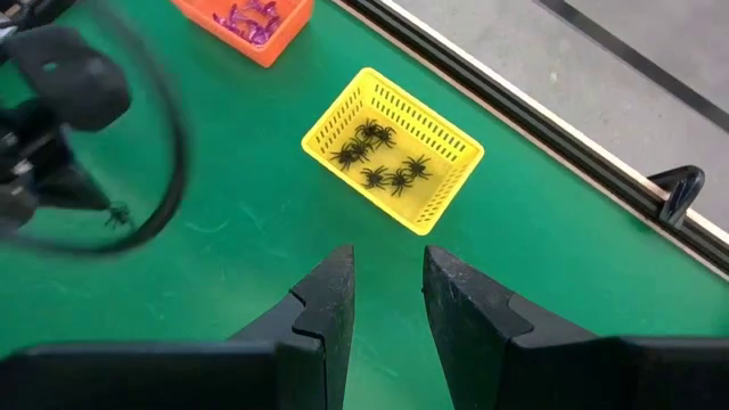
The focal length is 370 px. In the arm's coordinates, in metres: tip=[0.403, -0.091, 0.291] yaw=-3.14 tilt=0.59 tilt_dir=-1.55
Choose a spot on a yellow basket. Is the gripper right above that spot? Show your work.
Yellow basket: at (392, 148)
Going straight down, the gripper lands at: (376, 285)
Gap right in the image ≈ 0.018 m
Gap up in the image ≈ 0.152 m
Image right, in the arm's axes = (cos(yaw), sin(yaw)) = (cos(-3.14), sin(-3.14)) = (-1.000, -0.002)
Image up, in the arm's axes = (-sin(yaw), cos(yaw)) = (0.002, -1.000)
Move = gap right × image right + gap up × image up = 0.018 × (-1.000, -0.002) + 0.152 × (0.002, -1.000) = (-0.018, -0.152) m
Goal = tip + move = (0.403, -0.091) + (-0.018, -0.152) = (0.385, -0.243) m
Distance to move = √((-0.018)² + (-0.152)²) = 0.153 m
Lined up (within 0.02 m)? 0.153 ≥ 0.02, so no
